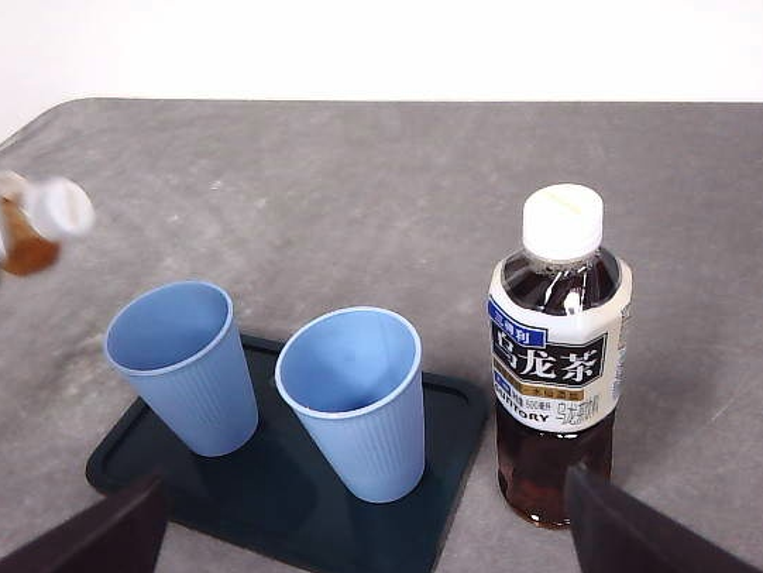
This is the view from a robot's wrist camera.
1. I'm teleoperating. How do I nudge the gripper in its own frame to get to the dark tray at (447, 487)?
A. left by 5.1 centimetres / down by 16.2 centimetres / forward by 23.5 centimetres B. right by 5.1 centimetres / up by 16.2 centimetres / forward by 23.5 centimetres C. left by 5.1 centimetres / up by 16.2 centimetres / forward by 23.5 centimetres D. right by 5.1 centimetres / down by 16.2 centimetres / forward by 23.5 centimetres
D. right by 5.1 centimetres / down by 16.2 centimetres / forward by 23.5 centimetres
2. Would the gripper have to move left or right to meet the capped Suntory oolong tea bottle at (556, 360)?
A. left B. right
B. right
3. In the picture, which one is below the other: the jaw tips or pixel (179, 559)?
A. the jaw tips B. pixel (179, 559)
B. pixel (179, 559)
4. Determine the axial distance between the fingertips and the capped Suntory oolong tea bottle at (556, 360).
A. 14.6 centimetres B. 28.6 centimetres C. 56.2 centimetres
A. 14.6 centimetres
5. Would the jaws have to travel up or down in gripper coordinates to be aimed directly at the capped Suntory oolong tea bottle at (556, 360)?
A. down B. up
A. down
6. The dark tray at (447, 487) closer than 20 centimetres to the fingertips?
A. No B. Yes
A. No
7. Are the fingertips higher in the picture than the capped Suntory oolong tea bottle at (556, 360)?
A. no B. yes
A. no
